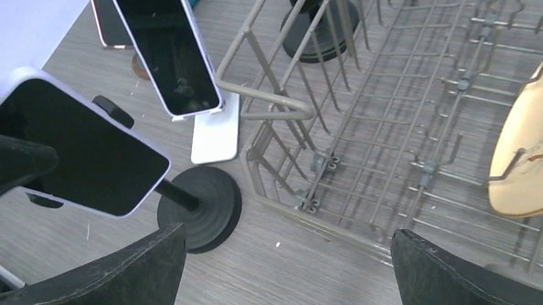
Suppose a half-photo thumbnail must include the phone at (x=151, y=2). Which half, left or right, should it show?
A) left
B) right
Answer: A
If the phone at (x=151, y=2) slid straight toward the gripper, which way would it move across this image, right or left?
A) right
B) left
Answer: A
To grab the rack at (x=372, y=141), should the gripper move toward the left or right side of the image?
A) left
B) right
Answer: B
